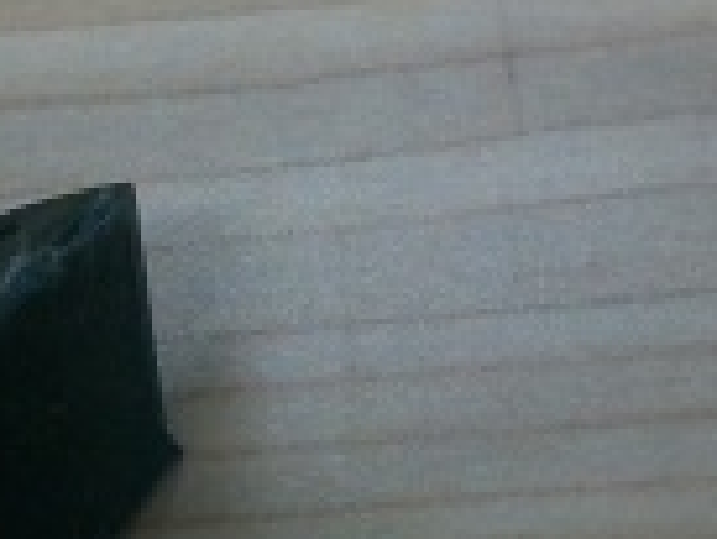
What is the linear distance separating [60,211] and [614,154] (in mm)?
50

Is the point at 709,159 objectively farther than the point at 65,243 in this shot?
Yes

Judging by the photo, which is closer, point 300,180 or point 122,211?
point 122,211

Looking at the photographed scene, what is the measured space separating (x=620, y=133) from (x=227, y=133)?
1.51 inches

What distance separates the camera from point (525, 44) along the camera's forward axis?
11.3cm

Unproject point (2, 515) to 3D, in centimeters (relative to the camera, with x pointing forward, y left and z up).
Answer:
(7.8, 2.1, -1.5)

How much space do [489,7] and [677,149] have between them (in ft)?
0.082

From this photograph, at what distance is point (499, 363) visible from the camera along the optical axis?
0.334 ft

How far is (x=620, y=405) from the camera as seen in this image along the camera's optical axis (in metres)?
0.098

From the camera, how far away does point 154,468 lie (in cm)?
9.8

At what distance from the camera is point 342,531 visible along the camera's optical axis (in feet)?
0.325

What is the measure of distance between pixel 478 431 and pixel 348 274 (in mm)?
19

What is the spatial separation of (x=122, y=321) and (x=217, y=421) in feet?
0.064

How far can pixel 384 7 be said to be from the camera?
0.118 m

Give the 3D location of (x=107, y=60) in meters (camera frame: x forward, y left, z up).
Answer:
(0.121, 0.025, 0.021)

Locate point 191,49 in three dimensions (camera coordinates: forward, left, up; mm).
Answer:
(119, 16, 22)

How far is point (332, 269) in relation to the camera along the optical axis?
4.25 inches

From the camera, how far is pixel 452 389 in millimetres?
102

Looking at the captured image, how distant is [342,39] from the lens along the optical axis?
117 millimetres
